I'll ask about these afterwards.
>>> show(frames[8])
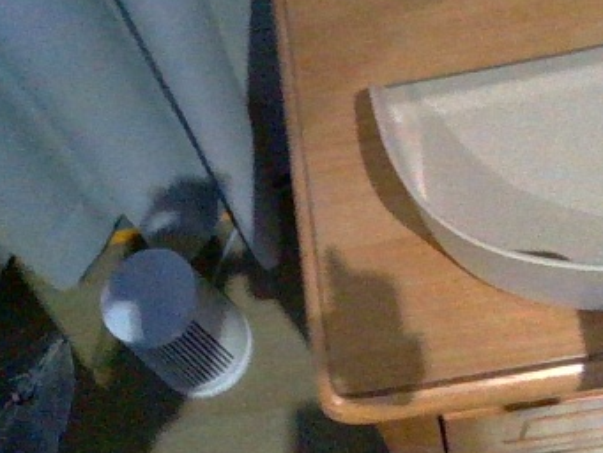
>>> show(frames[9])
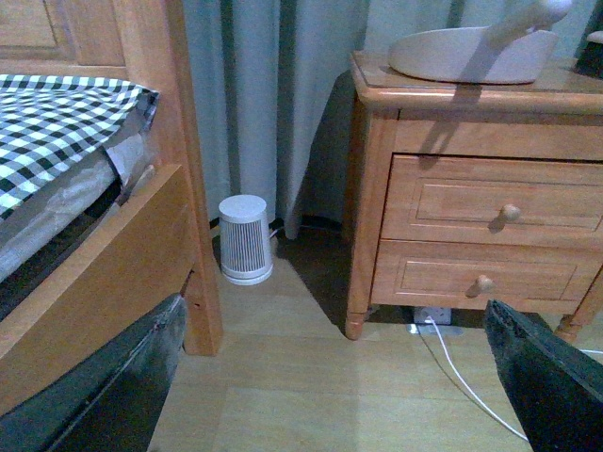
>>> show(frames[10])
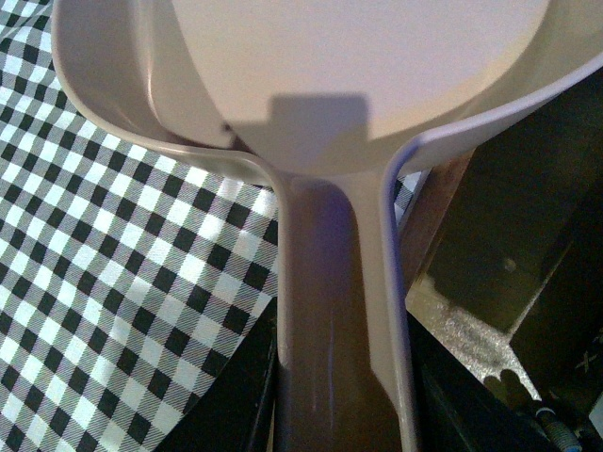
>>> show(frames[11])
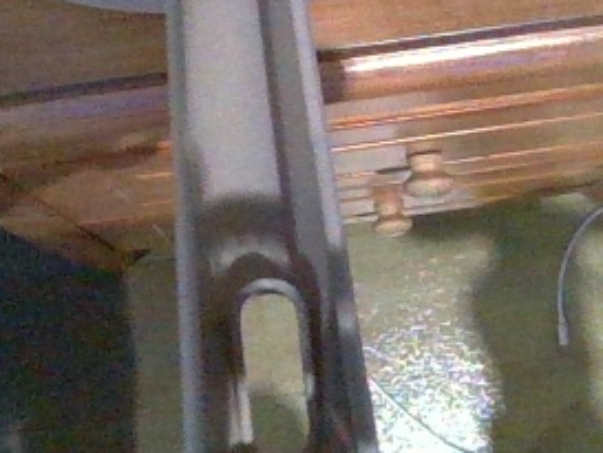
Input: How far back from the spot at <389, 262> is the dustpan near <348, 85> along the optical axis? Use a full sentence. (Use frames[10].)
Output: How much farther the dustpan near <348, 85> is than the spot at <389, 262> from the camera: 0.084 m.
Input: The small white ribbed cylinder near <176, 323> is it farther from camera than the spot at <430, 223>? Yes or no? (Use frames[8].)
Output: Yes
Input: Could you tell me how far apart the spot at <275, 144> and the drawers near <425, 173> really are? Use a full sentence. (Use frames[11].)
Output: Between the spot at <275, 144> and the drawers near <425, 173>, the distance is 0.261 m.
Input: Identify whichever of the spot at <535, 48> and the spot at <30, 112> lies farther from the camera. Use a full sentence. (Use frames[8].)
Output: Checking the spot at <535, 48> against the spot at <30, 112>, the farther from the camera turns out to be the spot at <30, 112>.
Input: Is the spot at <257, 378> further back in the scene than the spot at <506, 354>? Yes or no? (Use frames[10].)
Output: No
